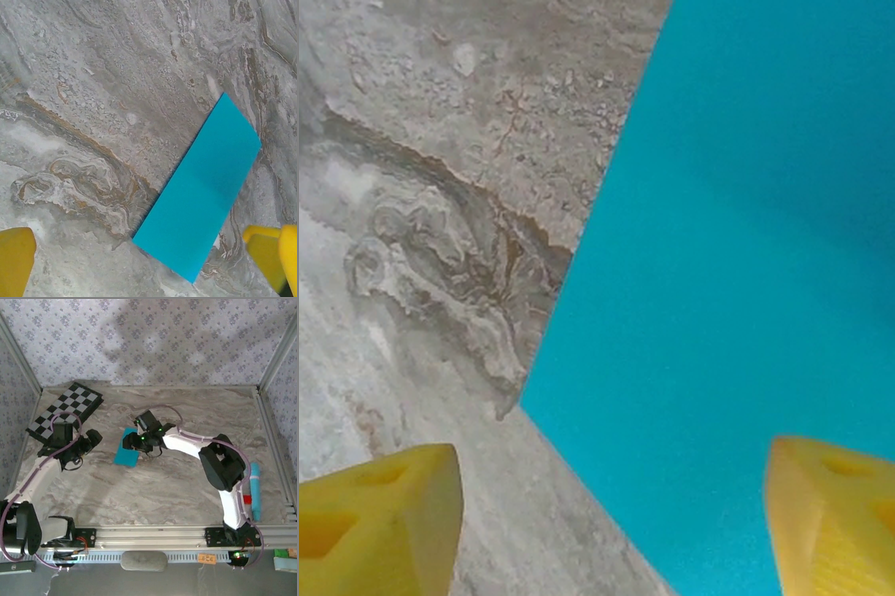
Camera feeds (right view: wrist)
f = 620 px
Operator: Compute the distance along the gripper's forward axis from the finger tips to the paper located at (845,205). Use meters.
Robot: 0.044 m
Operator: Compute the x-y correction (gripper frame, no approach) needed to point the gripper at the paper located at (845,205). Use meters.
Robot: 0.046 m to the right; 0.025 m up
